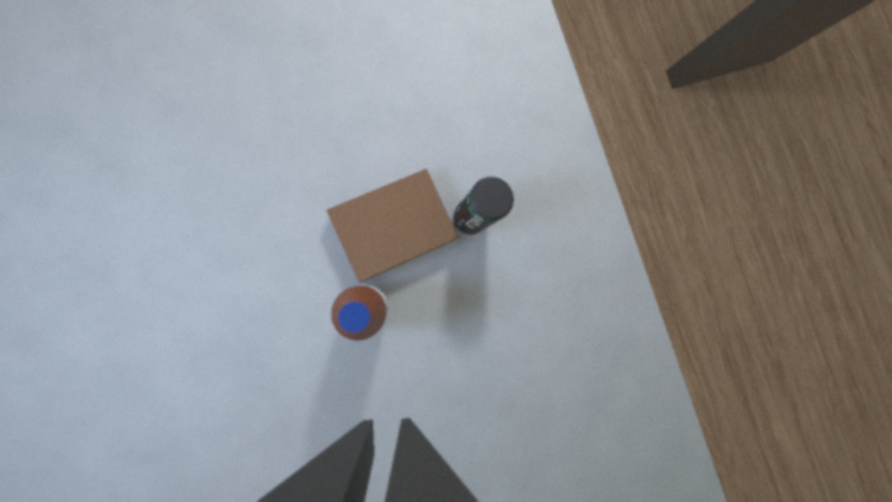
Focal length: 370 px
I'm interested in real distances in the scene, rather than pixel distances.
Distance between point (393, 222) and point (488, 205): 14.6cm
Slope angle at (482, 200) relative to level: 1°
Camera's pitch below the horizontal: 81°
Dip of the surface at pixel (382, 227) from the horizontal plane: 0°
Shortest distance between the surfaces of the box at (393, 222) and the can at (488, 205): 0.9cm
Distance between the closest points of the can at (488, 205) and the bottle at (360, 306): 14.3cm
